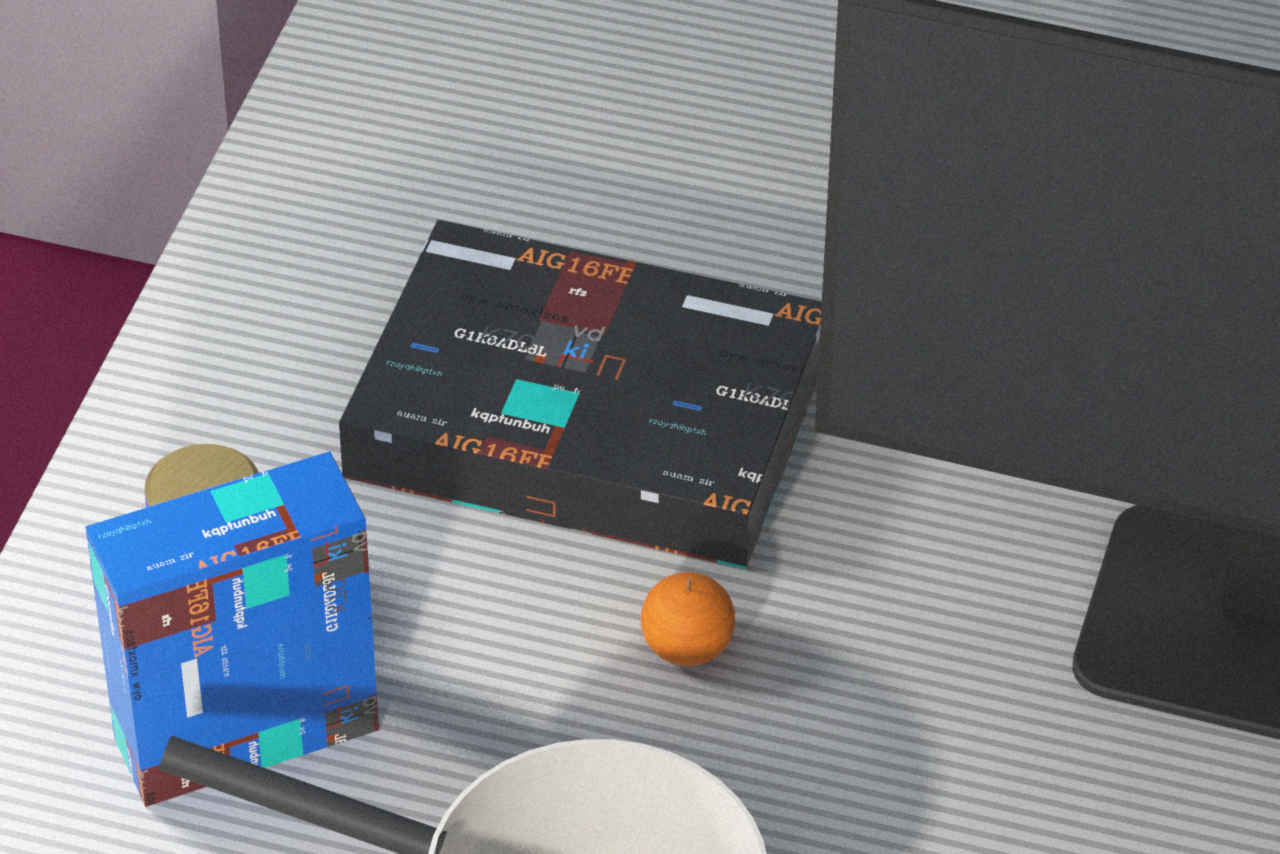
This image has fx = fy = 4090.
> What distance separates the box @ (237,621) from the camera?
2.47 m
> What's the z-distance of the surface at (680,282) from the camera?
2.80 m
> the depth at the surface at (483,259)?
2.82 m
